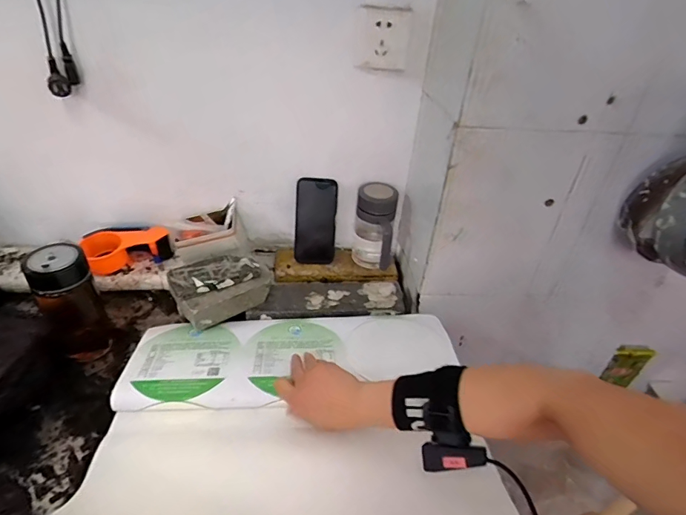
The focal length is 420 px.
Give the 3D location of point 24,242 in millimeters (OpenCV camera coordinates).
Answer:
(-640, -31, 837)

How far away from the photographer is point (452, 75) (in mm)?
566

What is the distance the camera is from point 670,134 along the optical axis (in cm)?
62.1

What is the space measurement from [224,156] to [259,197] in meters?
0.099

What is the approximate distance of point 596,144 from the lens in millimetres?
535

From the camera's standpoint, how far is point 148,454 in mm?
510

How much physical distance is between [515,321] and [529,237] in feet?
0.567

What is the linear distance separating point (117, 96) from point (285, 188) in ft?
1.050

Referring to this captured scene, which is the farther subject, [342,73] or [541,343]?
[541,343]

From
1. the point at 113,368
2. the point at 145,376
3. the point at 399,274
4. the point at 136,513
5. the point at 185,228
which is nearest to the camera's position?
the point at 136,513

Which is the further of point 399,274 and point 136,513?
point 399,274

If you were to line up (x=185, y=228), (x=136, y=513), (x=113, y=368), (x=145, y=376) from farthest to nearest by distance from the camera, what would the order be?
(x=185, y=228)
(x=113, y=368)
(x=145, y=376)
(x=136, y=513)

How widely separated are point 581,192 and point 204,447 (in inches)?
25.05

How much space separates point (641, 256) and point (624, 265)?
0.037 meters

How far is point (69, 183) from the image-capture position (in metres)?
0.765

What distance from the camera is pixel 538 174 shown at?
613 millimetres

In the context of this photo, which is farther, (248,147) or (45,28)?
(248,147)

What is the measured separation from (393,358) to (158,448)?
337 millimetres

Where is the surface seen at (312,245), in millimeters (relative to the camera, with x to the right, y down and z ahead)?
(-61, -24, 829)

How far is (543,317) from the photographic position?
78.4 cm

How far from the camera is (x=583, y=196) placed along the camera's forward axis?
622mm

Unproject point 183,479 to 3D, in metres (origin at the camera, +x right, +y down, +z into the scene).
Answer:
(-0.192, 0.267, 0.503)

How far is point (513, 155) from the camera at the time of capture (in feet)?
1.962
